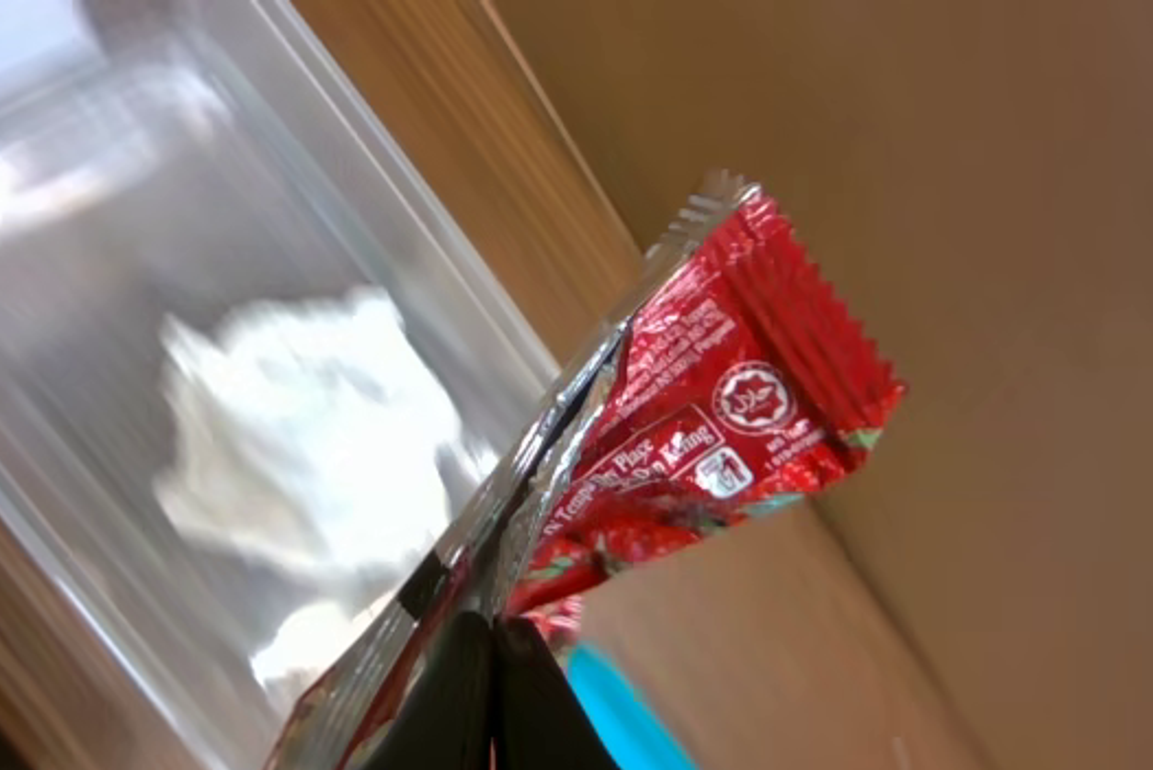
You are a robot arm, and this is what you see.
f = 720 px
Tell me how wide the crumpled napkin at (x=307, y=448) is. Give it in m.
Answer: 0.137
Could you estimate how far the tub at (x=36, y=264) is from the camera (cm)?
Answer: 33.5
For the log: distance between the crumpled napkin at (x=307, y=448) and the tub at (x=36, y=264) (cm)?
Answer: 15.4
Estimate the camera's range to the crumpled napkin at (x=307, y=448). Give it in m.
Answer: 0.358
